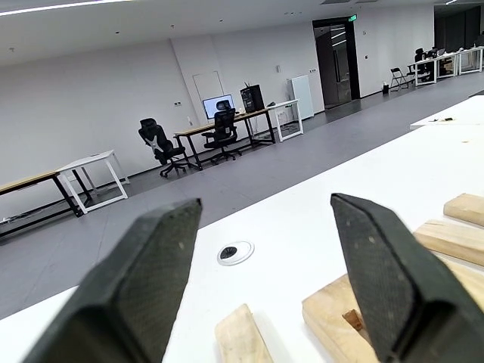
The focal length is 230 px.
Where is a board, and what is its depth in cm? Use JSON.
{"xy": [239, 338], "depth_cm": 22.1}
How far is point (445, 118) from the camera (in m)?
0.813
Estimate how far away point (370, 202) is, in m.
0.076
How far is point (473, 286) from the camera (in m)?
0.205
